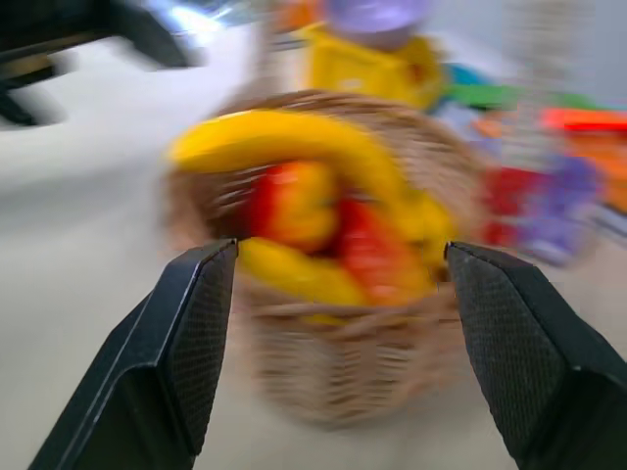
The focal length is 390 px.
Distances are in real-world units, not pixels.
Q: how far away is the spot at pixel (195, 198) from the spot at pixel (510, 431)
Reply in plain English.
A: About 184 mm.
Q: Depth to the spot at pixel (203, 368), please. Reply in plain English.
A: Roughly 71 mm.
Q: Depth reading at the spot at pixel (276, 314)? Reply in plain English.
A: I'd estimate 146 mm.
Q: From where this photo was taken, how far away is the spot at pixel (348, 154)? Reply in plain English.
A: I'd estimate 225 mm.
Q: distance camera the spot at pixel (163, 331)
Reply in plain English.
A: Approximately 61 mm.
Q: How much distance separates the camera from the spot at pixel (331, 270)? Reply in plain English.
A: Somewhere near 217 mm.
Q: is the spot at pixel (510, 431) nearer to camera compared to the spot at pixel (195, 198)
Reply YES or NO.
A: YES.
